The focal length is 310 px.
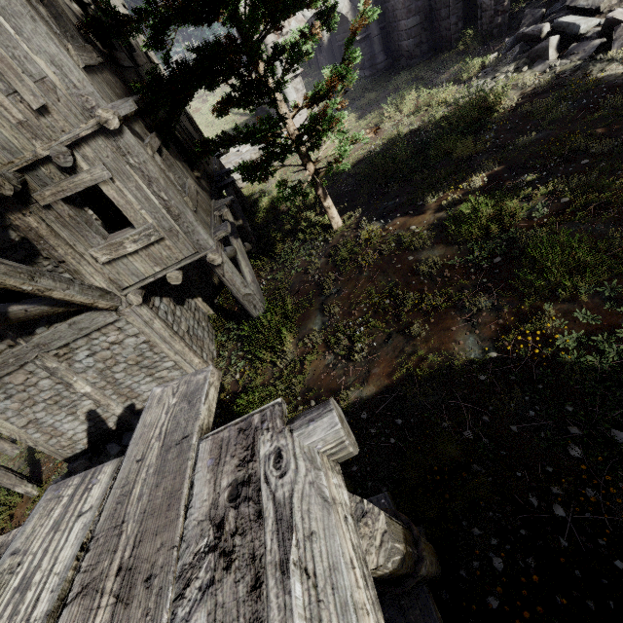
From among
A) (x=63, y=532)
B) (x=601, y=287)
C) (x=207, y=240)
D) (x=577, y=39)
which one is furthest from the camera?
(x=577, y=39)

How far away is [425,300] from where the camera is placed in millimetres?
6102

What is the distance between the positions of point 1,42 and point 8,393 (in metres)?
7.26

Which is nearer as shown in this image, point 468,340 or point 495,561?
point 495,561

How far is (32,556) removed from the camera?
1.42 metres

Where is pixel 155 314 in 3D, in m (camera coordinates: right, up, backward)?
(-3.70, -0.08, -7.38)

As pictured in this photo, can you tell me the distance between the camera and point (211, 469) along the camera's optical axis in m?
1.44

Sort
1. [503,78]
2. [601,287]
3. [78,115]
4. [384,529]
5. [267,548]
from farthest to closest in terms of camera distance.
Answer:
[503,78] → [78,115] → [601,287] → [384,529] → [267,548]

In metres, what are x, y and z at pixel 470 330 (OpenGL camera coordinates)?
(2.66, -0.32, -5.20)

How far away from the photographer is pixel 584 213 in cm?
536

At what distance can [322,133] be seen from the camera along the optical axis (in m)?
6.47

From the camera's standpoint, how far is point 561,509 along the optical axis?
3426 millimetres

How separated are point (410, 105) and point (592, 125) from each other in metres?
8.13

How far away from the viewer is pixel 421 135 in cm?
1087

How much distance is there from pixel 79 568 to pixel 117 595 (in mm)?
293

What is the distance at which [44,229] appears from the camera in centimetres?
571

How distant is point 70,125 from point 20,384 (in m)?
6.17

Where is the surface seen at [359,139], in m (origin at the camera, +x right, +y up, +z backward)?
(1.31, 4.67, -8.46)

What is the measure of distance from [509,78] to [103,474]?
13822 mm

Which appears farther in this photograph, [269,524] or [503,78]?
[503,78]

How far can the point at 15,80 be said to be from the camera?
14.9 ft

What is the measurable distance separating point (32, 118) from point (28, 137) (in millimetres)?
317

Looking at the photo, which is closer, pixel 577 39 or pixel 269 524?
pixel 269 524
